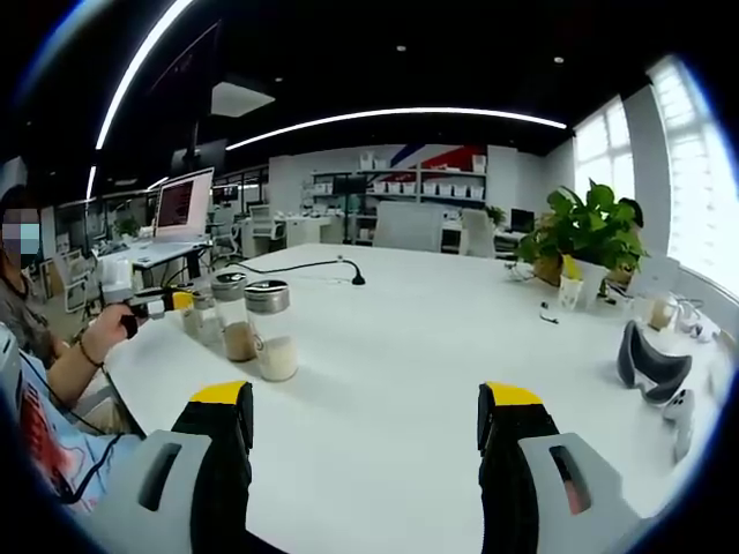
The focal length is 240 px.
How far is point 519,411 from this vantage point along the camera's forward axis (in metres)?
0.072

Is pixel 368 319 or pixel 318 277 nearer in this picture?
pixel 368 319

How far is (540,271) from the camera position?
746 mm

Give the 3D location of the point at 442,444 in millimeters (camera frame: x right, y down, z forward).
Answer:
(75, 168, 191)

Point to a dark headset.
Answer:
(647, 360)

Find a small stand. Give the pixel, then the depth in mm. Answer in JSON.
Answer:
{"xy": [357, 278], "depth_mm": 670}

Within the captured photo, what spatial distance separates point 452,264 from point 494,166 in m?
4.564

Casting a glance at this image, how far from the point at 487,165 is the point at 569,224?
15.429 ft

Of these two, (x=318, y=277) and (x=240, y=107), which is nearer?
(x=318, y=277)

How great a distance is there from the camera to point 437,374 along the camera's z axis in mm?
306

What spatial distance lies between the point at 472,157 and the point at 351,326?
5215 millimetres

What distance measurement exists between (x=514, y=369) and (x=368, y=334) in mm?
249

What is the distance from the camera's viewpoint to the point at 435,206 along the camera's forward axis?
1.464 m

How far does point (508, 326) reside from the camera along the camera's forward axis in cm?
43.1

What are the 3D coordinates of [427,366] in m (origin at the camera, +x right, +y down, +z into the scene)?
(0.086, 0.129, 0.324)

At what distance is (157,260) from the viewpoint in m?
0.470

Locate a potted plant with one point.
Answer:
(583, 237)

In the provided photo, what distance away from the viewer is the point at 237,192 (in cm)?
479.8

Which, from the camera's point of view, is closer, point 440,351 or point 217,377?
point 217,377

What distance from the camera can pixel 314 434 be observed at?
0.206m
